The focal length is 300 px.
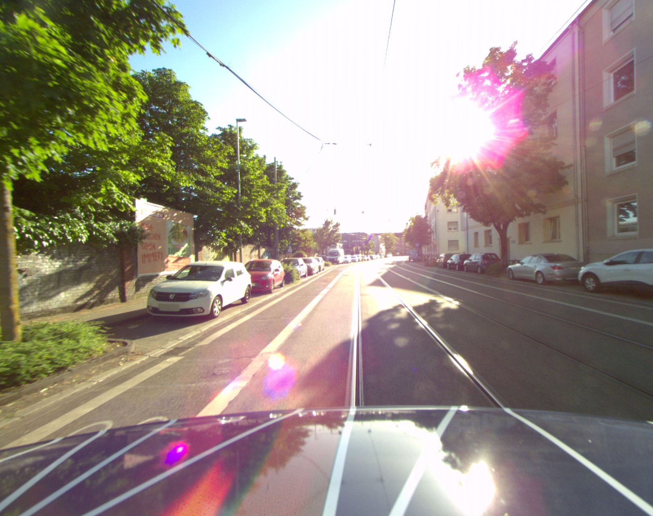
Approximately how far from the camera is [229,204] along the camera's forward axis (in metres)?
14.7

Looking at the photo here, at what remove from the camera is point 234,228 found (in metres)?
15.0

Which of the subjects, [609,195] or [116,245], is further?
[609,195]

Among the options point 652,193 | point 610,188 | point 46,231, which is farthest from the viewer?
point 610,188

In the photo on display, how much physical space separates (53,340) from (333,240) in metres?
39.8

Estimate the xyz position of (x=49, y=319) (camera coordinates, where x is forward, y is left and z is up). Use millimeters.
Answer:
(8141, 6822, -1539)

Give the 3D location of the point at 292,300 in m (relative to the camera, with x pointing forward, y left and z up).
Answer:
(12.03, 1.28, -1.68)

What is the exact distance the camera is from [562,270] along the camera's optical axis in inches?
478

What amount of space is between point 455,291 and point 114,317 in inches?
476

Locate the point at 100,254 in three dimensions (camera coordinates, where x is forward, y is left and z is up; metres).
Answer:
(9.65, 6.70, 0.12)

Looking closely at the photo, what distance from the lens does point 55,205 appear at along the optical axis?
28.7 feet

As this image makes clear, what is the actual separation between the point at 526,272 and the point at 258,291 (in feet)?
42.9

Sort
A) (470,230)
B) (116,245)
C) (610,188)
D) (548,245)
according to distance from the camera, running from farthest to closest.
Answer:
1. (470,230)
2. (548,245)
3. (610,188)
4. (116,245)

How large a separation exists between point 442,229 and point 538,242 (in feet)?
103

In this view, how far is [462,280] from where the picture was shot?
18.1 m

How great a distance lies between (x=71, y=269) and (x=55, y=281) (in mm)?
516

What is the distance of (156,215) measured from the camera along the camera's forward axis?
12.1 metres

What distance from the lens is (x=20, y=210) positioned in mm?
8406

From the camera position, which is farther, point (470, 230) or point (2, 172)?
point (470, 230)

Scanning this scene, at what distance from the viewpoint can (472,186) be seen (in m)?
20.2

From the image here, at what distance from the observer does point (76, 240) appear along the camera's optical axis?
8.65m

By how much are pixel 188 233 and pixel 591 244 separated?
66.1 ft

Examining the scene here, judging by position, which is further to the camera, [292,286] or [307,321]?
[292,286]
